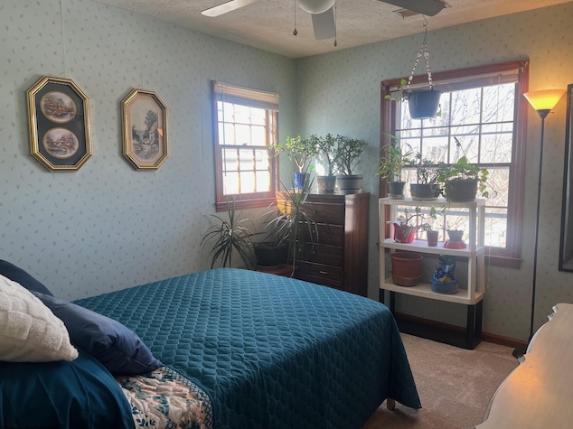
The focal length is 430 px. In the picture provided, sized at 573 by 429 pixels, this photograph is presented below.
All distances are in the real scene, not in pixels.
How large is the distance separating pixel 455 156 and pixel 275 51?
2.04 m

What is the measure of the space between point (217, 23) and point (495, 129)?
2393 mm

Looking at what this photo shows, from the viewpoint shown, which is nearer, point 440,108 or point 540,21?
point 540,21

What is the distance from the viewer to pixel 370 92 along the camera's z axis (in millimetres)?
4031

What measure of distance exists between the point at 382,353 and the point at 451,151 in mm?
2100

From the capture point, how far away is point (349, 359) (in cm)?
203

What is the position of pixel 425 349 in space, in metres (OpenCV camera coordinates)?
(1.08, 1.06, 3.32)

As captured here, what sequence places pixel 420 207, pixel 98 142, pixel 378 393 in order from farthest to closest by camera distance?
pixel 420 207 → pixel 98 142 → pixel 378 393

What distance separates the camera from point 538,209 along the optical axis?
3170 millimetres

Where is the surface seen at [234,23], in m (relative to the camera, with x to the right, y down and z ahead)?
(-0.42, -1.54, 3.44)

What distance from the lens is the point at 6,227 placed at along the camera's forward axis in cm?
265

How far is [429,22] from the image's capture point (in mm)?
3386

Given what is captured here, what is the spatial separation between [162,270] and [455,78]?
2.90 metres

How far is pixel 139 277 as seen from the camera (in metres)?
3.38

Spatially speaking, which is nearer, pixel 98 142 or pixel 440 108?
pixel 98 142

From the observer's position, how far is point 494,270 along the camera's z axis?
3.44 metres

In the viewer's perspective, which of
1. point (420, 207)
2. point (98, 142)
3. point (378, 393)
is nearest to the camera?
point (378, 393)

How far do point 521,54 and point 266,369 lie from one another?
302 centimetres

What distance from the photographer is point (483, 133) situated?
348 centimetres

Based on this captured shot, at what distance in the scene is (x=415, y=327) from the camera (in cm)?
375

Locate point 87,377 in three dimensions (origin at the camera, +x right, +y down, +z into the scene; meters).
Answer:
(-0.61, 0.50, 1.30)

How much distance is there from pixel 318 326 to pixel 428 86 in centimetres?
249
